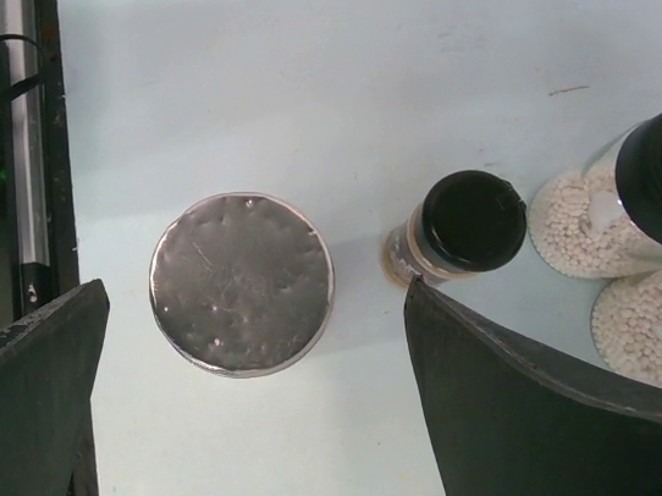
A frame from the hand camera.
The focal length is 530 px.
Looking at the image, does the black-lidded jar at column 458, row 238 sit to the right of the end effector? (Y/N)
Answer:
Y
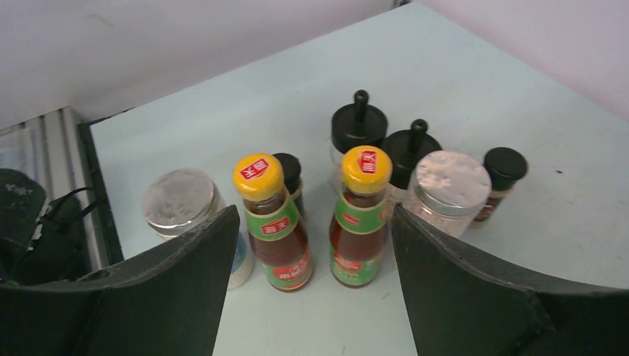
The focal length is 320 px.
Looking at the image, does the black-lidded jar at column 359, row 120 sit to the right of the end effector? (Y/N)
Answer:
Y
